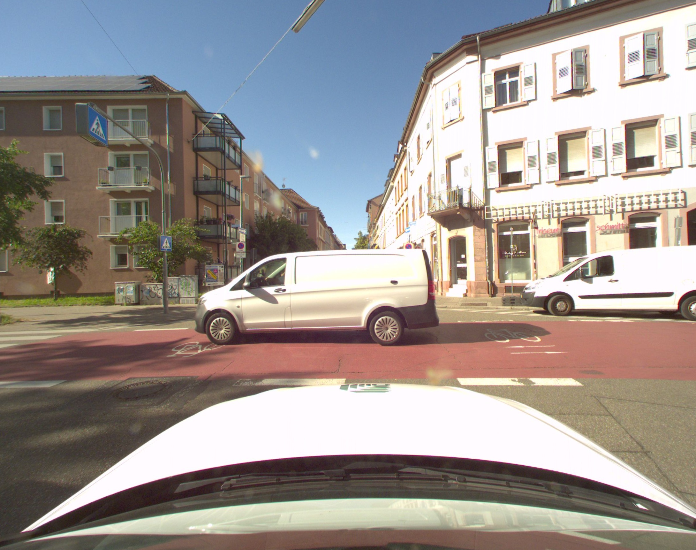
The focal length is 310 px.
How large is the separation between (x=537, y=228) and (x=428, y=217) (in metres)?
6.71

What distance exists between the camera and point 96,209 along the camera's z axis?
754 inches

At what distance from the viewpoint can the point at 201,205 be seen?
21071 millimetres

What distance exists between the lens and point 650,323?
23.9ft

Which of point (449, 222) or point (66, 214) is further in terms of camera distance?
point (66, 214)

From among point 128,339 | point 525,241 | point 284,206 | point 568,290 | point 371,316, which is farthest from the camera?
point 284,206

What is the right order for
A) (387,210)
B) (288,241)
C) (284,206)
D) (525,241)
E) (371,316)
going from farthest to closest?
(284,206) > (387,210) > (288,241) > (525,241) > (371,316)

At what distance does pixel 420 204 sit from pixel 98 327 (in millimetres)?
18330

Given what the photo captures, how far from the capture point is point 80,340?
7697mm

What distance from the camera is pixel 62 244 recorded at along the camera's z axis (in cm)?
1650

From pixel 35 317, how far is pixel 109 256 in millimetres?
7656

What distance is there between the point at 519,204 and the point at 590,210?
2.74 metres

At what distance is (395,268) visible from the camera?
6048 millimetres

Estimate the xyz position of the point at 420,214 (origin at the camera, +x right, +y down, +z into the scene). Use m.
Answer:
(5.13, -4.18, 21.38)

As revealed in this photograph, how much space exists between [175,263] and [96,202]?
24.0 feet

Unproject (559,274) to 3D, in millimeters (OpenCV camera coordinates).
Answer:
(6237, -13, 8809)

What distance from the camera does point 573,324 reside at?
737cm

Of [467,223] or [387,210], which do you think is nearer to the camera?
[467,223]

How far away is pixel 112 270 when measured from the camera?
63.1 feet

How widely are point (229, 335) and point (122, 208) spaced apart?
60.2 ft

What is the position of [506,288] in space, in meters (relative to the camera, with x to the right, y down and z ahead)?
(7.42, 0.63, 14.12)

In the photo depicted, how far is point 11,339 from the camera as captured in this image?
26.4ft

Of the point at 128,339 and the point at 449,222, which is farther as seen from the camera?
the point at 449,222
